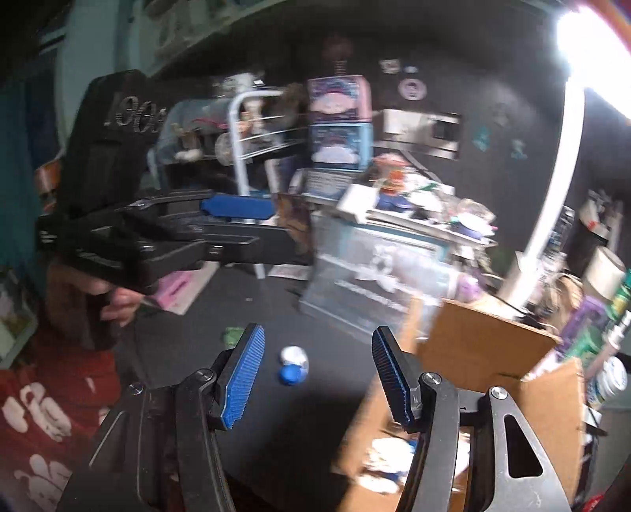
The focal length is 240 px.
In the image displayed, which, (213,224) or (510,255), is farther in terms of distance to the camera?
(510,255)

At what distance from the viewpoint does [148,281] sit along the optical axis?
8.8cm

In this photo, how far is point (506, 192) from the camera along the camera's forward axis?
14.45 inches

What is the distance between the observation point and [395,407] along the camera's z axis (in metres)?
0.073

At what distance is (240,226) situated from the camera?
0.125m

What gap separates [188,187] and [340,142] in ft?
1.404

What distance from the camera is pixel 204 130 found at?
0.369 m

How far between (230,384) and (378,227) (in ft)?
1.175

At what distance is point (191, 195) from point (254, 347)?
14.8 centimetres

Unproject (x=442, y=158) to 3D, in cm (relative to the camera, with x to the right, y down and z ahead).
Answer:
(26.7, -23.2, 42.0)

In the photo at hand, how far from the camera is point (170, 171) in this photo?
561 mm

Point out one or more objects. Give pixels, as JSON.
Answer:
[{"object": "wire rack", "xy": [252, 141]}]

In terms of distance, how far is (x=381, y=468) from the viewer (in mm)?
180

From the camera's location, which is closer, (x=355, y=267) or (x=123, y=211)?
(x=123, y=211)

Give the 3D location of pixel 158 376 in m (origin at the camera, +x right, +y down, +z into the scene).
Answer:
(-0.260, 0.180, 0.313)

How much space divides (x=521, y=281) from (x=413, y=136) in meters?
0.364

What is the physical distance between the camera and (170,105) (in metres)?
0.494

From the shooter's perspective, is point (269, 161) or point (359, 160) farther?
point (269, 161)
